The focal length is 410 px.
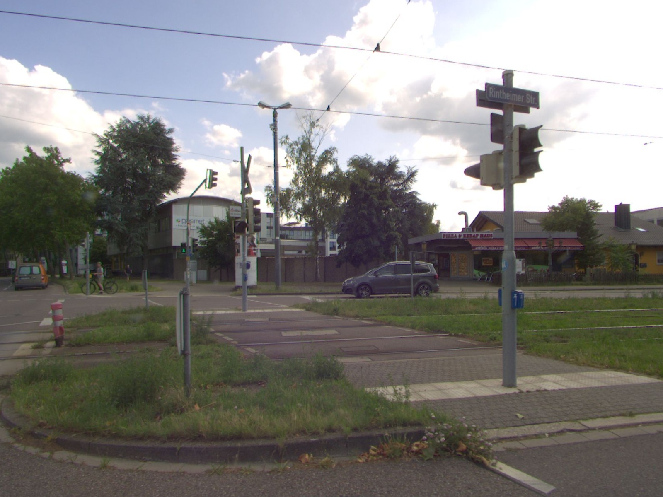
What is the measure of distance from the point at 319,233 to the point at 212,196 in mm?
21510

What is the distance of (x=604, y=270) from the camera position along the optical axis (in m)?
31.9

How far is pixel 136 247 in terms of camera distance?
147ft

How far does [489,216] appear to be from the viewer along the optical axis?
4470 cm

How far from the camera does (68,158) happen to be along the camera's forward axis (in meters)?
40.7

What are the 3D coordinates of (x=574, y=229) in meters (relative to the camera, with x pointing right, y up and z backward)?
(20.69, 1.57, -34.21)

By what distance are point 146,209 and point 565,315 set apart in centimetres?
4690

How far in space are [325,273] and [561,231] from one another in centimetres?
2155

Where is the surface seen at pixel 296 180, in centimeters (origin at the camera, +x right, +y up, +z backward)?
(-288, 550, -3452)

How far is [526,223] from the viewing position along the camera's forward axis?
4279 cm

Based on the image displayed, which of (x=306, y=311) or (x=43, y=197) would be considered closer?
(x=306, y=311)

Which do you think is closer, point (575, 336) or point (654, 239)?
point (575, 336)

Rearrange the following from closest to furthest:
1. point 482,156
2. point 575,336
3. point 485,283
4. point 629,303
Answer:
1. point 482,156
2. point 575,336
3. point 629,303
4. point 485,283

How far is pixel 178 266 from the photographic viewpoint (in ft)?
155

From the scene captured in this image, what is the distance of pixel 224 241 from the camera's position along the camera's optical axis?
122ft

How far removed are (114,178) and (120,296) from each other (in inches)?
1080

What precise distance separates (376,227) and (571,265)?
22034 mm

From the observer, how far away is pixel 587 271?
34.1 metres

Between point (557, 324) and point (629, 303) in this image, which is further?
point (629, 303)

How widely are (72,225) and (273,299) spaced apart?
30352mm

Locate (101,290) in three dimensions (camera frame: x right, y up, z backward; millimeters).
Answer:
(-13070, -2286, -23424)

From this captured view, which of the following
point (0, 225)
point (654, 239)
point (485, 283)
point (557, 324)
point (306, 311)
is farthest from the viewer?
point (0, 225)

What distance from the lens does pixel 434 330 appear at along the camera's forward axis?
9404 mm
